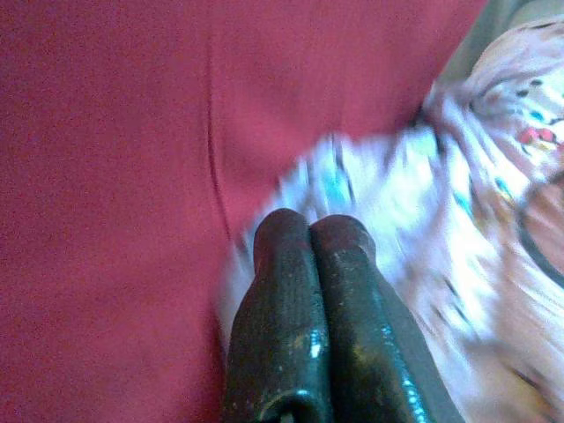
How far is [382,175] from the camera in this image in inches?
17.52

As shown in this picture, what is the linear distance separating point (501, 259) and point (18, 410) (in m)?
0.39

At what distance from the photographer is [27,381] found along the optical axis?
18.7cm

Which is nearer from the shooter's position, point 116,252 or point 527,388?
point 116,252

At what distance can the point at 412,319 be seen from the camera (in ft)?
0.21

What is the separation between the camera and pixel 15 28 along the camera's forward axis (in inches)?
4.59

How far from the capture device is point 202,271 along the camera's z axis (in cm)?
29.9

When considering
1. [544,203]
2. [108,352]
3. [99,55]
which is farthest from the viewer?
[544,203]

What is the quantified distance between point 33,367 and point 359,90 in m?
0.40

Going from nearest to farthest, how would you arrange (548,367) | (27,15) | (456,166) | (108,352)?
(27,15)
(108,352)
(548,367)
(456,166)

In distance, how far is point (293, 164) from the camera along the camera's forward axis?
394mm

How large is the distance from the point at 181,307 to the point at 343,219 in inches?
9.61

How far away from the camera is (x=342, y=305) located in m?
0.06

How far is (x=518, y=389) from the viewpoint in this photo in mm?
289

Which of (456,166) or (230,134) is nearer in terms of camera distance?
(230,134)

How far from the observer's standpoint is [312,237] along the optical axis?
84 mm

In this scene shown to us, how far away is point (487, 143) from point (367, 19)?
336mm

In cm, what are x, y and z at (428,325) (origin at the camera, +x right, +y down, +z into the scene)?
(13.1, 10.4, 31.7)

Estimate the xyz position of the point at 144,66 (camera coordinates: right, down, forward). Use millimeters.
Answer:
(-62, -65, 160)

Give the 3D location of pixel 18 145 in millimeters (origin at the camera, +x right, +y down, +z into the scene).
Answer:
(-99, -24, 133)

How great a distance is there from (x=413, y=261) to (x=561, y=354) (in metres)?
0.14

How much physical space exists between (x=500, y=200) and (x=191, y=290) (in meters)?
0.35

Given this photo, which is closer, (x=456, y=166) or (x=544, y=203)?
(x=544, y=203)
